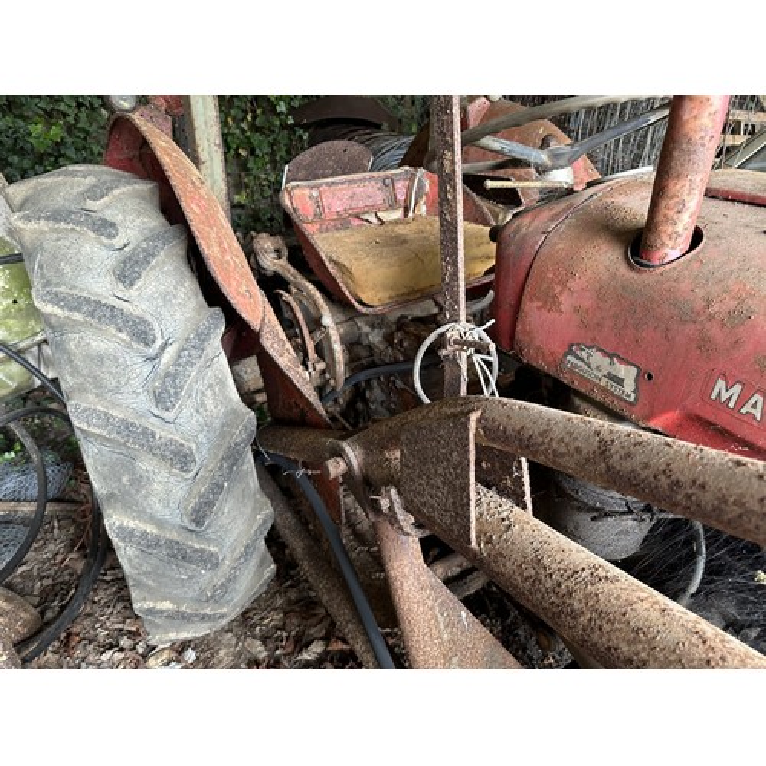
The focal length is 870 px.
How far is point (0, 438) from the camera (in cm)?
260.9
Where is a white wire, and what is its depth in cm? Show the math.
Location: (477, 359)
Edge pixels: (415, 359), (497, 356)
Span in the image = √((497 - 415)² + (359 - 356)²) = 82 px
True span ≈ 15.8 cm
Depth = focal length × true span / span in the image = 870 × 15.8 / 82 = 167.6 cm
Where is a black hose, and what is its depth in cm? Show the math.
Location: (339, 556)
Edge pixels: (281, 455), (394, 668)
Span in the image = √((394 - 281)² + (668 - 455)²) = 241 px
True span ≈ 49.9 cm
Depth = focal length × true span / span in the image = 870 × 49.9 / 241 = 180.1 cm
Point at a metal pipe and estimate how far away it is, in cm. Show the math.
Location: (319, 572)
Edge pixels: (258, 468), (376, 668)
Span in the image = √((376 - 258)² + (668 - 468)²) = 232 px
True span ≈ 52.7 cm
Depth = focal length × true span / span in the image = 870 × 52.7 / 232 = 197.6 cm
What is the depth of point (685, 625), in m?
1.082
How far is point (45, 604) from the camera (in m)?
2.099
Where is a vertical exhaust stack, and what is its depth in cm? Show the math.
Location: (682, 176)
Edge pixels: (656, 265), (705, 97)
Span in the image = √((705 - 656)² + (265 - 97)²) = 175 px
True span ≈ 27.4 cm
Depth = focal length × true span / span in the image = 870 × 27.4 / 175 = 136.2 cm
